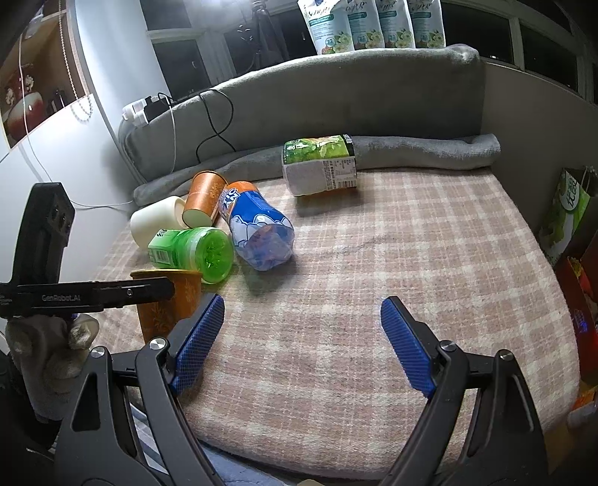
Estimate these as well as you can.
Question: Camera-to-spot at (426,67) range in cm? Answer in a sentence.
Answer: The spot at (426,67) lies at roughly 24.5 cm from the camera.

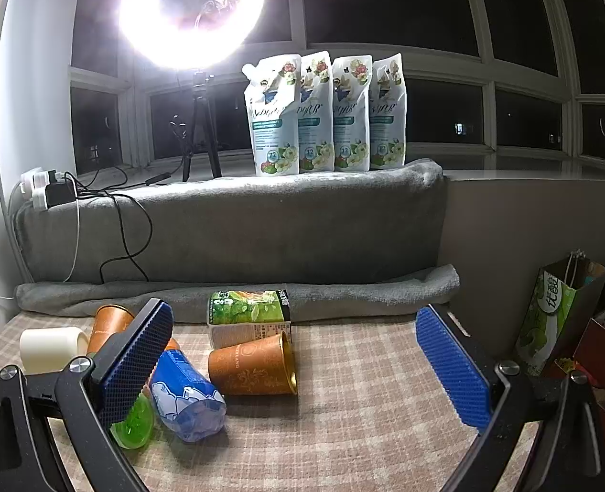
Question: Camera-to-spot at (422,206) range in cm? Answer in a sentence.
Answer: The spot at (422,206) lies at roughly 41.2 cm from the camera.

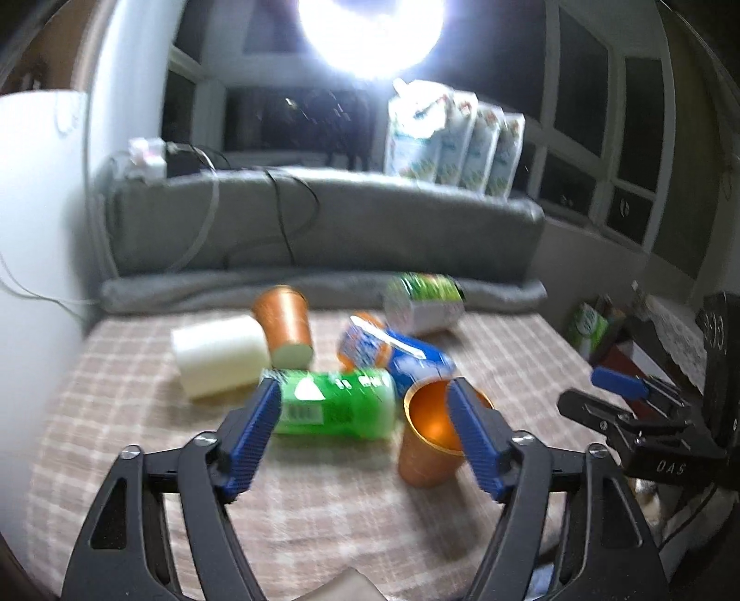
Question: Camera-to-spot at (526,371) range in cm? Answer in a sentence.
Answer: The spot at (526,371) lies at roughly 35.9 cm from the camera.

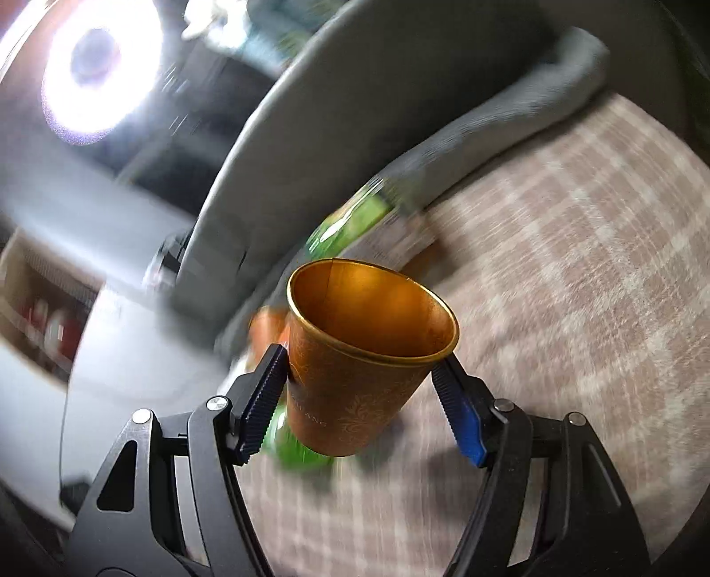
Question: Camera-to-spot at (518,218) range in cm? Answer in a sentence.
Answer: The spot at (518,218) lies at roughly 17.4 cm from the camera.

